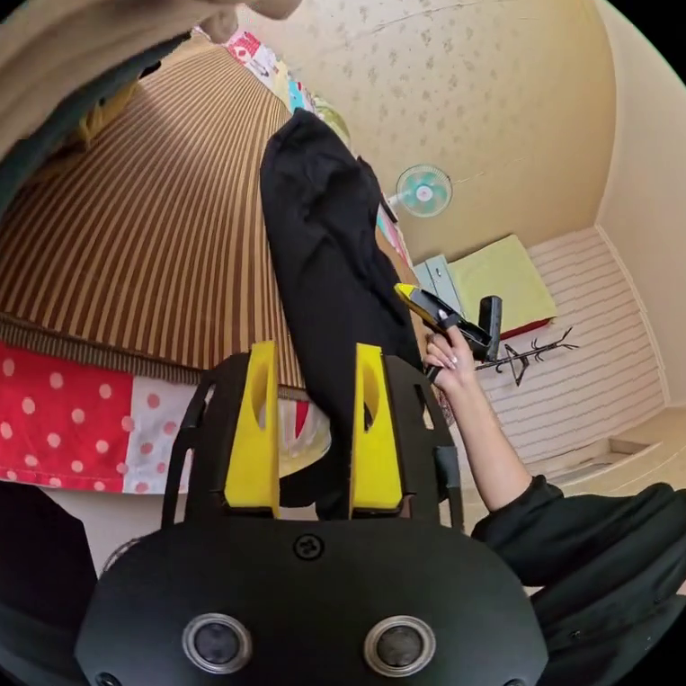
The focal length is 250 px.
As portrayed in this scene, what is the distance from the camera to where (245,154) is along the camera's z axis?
0.994ft

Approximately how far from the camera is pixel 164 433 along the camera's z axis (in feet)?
0.489

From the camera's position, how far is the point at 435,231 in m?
2.290

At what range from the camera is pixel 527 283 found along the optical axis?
2244 mm

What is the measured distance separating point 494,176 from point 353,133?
51.09 inches

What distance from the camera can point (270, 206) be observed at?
0.288 meters

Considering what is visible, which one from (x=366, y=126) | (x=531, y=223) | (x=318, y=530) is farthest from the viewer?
(x=531, y=223)

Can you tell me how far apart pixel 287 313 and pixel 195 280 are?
0.330 feet

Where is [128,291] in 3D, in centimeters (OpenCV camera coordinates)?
(-15.4, -3.9, 14.0)

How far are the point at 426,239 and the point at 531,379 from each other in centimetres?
189.6

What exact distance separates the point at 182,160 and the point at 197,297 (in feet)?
0.584

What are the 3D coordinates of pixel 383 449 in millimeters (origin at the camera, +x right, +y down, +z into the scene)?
(13, 33, 75)

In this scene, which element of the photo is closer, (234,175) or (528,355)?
(234,175)

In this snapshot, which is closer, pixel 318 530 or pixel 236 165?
pixel 318 530

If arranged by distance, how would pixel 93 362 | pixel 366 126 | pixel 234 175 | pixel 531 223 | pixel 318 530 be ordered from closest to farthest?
pixel 318 530 → pixel 93 362 → pixel 234 175 → pixel 366 126 → pixel 531 223

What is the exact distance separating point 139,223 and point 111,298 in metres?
0.077

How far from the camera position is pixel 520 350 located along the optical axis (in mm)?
2428

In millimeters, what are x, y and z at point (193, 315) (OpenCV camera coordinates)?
(-121, -23, 184)

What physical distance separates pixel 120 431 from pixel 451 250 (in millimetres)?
2984

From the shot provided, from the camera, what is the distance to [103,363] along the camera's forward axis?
0.382 ft

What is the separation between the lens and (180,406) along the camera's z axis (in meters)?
0.162

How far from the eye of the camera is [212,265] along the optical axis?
0.211 meters

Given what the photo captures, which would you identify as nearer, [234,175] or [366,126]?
[234,175]
